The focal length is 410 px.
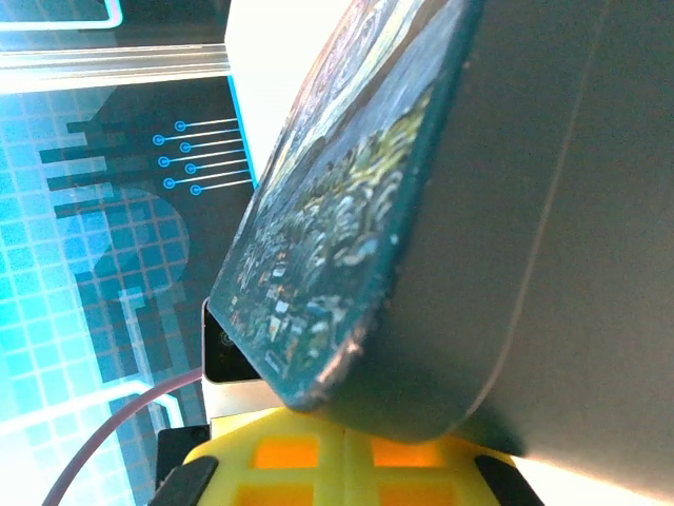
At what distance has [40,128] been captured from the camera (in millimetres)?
620

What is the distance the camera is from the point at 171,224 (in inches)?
26.77

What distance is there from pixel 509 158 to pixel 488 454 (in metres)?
0.04

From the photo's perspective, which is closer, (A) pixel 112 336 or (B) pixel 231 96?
(A) pixel 112 336

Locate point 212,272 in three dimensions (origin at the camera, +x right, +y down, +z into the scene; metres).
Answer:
(-0.214, 0.026, 0.699)

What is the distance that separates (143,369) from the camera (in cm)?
65.6

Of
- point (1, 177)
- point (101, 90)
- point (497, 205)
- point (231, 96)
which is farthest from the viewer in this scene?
point (231, 96)

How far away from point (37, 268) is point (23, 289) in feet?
0.12

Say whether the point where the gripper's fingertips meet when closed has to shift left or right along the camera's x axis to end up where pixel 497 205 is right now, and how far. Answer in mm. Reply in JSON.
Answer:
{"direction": "right", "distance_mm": 19}

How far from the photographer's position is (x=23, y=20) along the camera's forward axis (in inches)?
20.81

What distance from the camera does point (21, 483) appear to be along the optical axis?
0.59m

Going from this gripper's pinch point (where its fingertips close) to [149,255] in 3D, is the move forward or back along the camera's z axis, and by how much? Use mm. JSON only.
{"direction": "forward", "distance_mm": 573}

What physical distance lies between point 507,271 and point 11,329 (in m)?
0.75

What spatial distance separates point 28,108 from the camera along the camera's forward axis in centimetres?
61.5

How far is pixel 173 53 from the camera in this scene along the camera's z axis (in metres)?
0.67

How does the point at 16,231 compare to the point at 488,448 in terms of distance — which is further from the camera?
the point at 16,231

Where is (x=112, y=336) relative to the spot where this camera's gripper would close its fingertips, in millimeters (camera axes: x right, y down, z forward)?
(-357, 90, 549)

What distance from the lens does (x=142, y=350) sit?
65.6 centimetres

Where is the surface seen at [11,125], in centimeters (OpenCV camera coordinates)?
(-48.7, -19.5, 60.7)

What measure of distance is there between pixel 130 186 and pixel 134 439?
403mm

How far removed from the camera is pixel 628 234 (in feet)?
0.20

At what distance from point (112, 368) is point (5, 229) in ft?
0.84

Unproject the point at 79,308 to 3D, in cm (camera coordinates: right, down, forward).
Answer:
(-39.8, 7.8, 62.8)

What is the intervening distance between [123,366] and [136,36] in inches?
19.97

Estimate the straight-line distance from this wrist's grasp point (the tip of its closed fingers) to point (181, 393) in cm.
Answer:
66.3

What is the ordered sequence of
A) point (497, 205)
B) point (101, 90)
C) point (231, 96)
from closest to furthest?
point (497, 205), point (101, 90), point (231, 96)

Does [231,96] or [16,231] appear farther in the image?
[231,96]
